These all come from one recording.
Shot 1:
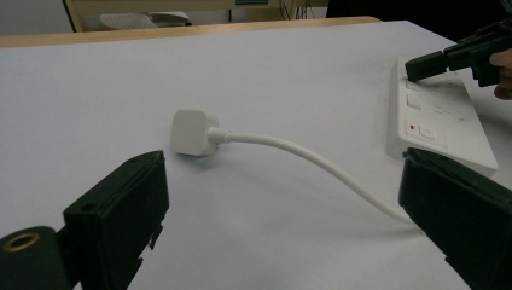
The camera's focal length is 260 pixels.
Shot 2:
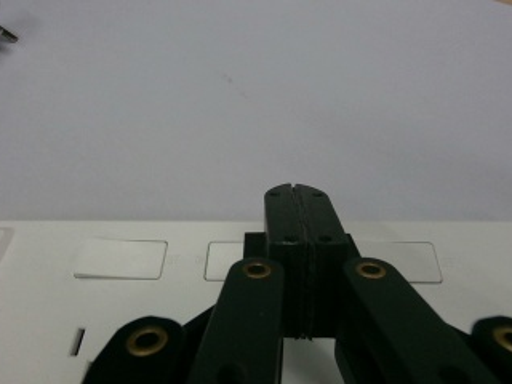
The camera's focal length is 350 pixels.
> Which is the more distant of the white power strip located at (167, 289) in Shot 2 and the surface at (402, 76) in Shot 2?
The surface at (402, 76) in Shot 2
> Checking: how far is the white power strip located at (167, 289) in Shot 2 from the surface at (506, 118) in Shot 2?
17.9 cm
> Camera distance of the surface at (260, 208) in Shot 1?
19.5 cm
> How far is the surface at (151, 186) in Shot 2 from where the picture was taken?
16.5 cm
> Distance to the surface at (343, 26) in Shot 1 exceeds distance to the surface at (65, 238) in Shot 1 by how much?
47.6 cm
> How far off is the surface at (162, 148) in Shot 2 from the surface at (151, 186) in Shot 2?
2.4 cm
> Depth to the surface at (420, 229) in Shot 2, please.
11.4 cm
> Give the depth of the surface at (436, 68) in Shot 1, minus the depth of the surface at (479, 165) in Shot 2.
15.0 cm
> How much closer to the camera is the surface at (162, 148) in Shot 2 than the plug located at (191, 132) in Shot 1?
2.9 cm
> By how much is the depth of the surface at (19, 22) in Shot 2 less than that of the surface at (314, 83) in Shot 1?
7.7 cm
